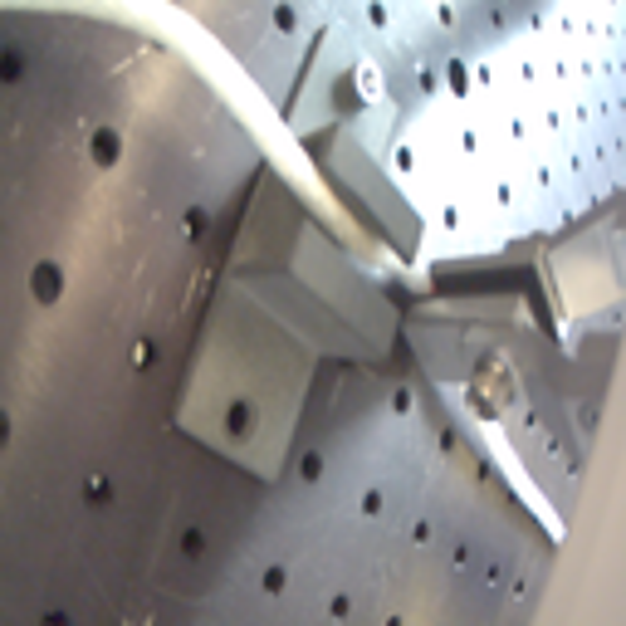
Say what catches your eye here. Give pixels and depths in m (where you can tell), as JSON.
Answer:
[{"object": "grey fixture block", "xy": [295, 305], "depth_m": 0.109}, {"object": "cable", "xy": [232, 85]}]

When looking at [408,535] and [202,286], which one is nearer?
[202,286]

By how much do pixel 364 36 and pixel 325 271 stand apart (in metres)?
0.073

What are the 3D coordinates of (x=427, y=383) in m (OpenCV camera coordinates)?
(0.035, 0.016, 0.161)

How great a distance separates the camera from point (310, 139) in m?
0.110

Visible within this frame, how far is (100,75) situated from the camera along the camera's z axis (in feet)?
0.326

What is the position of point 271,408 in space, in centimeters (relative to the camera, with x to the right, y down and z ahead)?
(-1.1, 1.6, 12.2)

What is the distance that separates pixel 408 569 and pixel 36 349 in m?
0.121

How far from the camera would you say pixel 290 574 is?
13.0 cm

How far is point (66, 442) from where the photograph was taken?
0.315ft

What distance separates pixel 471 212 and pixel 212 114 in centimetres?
10.0

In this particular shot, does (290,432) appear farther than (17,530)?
Yes

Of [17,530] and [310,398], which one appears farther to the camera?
[310,398]

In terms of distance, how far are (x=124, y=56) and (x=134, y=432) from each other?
2.45 inches

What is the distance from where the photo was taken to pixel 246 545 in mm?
122

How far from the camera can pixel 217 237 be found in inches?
4.62

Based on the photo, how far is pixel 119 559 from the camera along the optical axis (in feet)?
0.337

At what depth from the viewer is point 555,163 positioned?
21.8 cm
